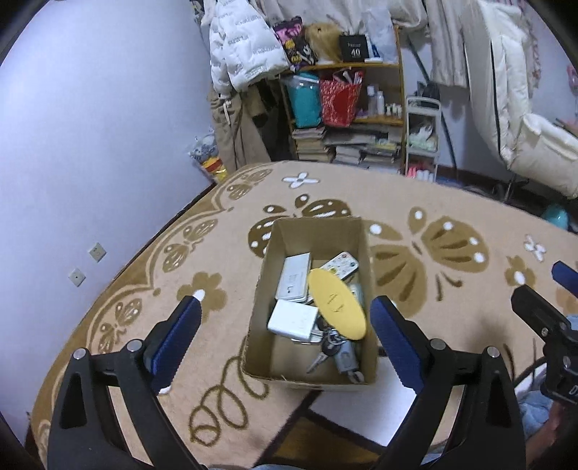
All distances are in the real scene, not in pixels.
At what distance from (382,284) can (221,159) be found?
1.26m

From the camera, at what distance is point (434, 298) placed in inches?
12.27

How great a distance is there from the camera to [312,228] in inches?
14.37

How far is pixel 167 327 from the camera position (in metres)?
0.08

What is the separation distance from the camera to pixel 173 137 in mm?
1180

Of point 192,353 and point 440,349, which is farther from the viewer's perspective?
point 192,353

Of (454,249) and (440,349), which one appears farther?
(454,249)

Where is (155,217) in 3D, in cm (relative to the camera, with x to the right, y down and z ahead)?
(-81.5, -12.0, 122.4)

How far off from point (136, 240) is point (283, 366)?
1259 millimetres

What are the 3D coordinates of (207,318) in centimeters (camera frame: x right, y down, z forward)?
(-14.1, 14.8, 36.7)

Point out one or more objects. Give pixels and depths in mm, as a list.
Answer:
- yellow oval case (336,304): 298 mm
- beige rug (452,253): 359 mm
- open cardboard box (266,286): 305 mm

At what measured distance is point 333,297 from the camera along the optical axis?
307mm

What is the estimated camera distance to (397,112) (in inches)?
37.74

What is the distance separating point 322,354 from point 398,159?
1.20 meters

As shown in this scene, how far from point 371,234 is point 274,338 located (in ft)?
0.92

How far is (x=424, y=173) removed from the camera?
3.573ft

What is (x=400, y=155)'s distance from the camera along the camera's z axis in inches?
43.11

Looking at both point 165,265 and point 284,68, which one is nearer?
point 165,265
